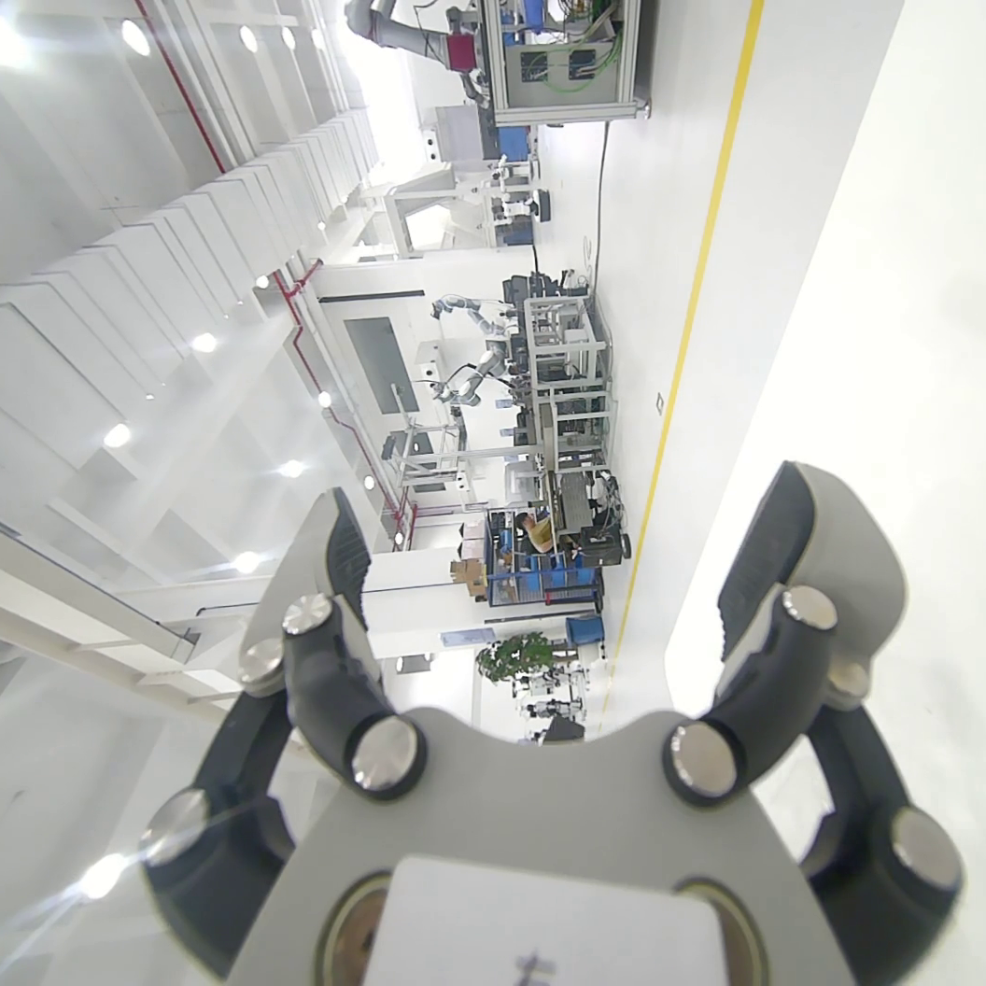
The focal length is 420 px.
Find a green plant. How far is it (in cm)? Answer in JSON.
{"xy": [527, 652], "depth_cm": 560.6}
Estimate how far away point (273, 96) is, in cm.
467.2
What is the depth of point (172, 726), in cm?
441.6
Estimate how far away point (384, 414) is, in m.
7.026
